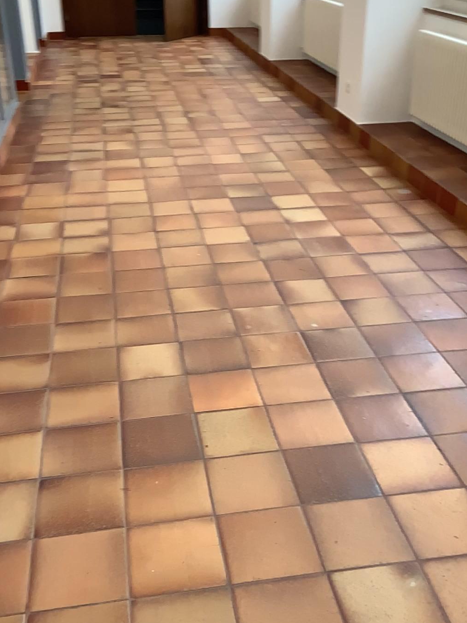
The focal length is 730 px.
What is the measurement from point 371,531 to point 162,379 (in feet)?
3.34

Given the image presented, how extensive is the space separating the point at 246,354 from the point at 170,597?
121cm

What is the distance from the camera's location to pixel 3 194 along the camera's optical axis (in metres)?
4.59

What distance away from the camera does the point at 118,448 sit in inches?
92.8

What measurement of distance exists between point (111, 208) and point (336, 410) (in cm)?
237

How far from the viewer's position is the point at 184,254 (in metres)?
3.78

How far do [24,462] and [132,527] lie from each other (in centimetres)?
47

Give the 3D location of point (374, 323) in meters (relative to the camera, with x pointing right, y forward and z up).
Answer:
(0.60, 3.10, -0.05)

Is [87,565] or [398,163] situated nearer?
[87,565]

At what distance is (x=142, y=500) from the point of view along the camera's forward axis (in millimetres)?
2136

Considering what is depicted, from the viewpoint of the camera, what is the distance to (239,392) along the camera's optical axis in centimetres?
263

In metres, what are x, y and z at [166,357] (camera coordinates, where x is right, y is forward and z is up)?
(-0.26, 2.85, -0.18)

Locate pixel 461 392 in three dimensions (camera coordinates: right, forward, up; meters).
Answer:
(0.82, 2.63, -0.29)

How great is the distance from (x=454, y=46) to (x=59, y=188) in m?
2.64

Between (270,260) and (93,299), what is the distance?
3.02ft

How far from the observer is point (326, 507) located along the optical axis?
2.10 meters

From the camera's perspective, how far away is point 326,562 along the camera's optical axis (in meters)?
1.91

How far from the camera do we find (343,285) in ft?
11.3

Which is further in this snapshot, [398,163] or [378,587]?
[398,163]

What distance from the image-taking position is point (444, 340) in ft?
9.76
